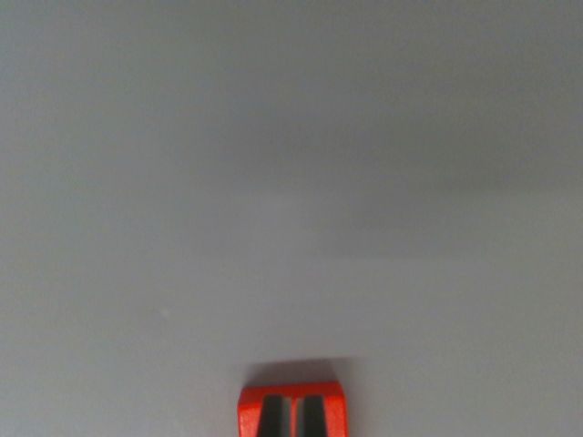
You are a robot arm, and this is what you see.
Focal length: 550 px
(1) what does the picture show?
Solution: a bright red block-like object at the bottom edge of a bare grey surface, with two dark finger-like shapes in front of it.
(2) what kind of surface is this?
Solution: it's a plain, smooth grey surface.
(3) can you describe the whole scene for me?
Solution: it's a mostly empty, smooth grey surface with soft, blurry shading across it. at the bottom edge there's a bright red blocky object, partly cut off by the frame. two dark upright shapes, likely the gripper's fingers, show up in front of the red object.
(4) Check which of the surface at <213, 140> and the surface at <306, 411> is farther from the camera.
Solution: surface at <213, 140>
